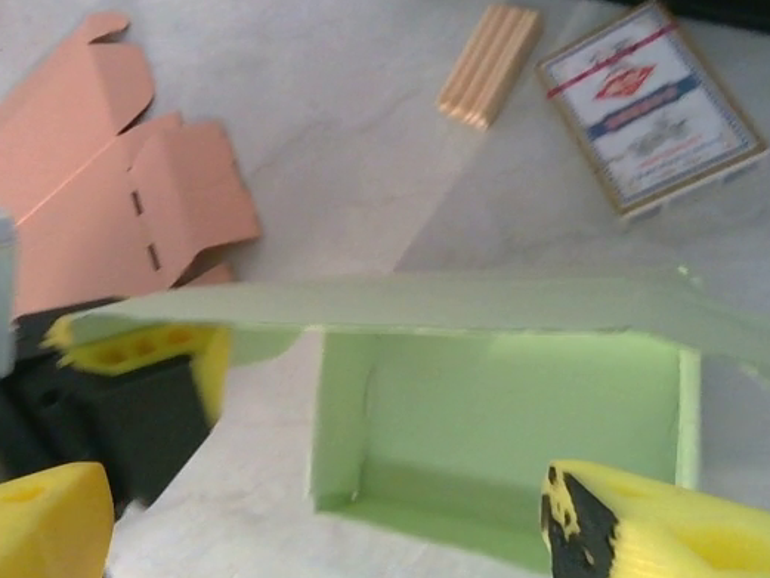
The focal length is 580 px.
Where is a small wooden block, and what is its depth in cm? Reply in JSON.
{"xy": [485, 76], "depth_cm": 29.5}
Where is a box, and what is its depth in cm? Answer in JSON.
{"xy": [662, 132], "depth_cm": 24.5}
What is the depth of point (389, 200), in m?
0.32
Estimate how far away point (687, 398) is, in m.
0.22
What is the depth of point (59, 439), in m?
0.16
